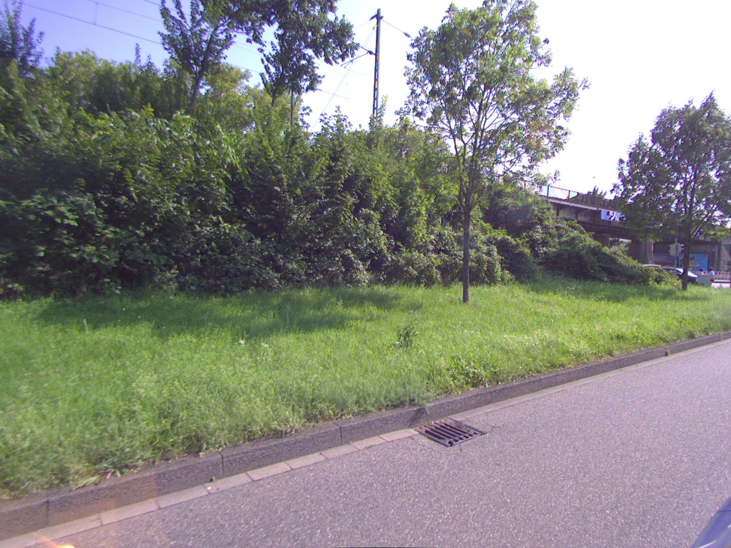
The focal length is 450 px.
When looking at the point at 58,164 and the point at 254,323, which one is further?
the point at 58,164

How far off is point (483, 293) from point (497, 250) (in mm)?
3709

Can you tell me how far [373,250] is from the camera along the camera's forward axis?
13171 mm

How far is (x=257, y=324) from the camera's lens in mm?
7370

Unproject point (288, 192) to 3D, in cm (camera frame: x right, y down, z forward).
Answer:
(-199, -204, 1180)

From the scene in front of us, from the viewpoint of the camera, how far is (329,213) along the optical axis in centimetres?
1290

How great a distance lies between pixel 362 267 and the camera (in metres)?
12.5

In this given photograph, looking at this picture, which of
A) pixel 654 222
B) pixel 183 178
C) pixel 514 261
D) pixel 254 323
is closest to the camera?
pixel 254 323

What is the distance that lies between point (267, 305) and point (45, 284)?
12.3 feet

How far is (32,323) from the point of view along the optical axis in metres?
6.21

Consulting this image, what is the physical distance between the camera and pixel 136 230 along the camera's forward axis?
8.75m

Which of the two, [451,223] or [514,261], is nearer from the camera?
[514,261]

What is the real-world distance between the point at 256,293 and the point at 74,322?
390 centimetres

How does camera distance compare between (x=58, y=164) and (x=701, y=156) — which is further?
(x=701, y=156)

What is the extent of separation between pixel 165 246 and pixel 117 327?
2.99 metres

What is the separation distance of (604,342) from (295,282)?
269 inches

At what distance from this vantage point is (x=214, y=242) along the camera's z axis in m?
9.97

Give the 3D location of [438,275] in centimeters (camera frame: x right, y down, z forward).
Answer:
(226, 4, 1389)

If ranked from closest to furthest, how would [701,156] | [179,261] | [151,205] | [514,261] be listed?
[151,205] < [179,261] < [514,261] < [701,156]

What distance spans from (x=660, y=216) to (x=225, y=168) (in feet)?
66.8

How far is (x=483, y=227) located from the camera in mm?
19731

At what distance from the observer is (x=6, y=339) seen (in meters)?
5.71

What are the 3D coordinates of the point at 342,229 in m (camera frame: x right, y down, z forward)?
(-0.60, -1.14, 12.07)
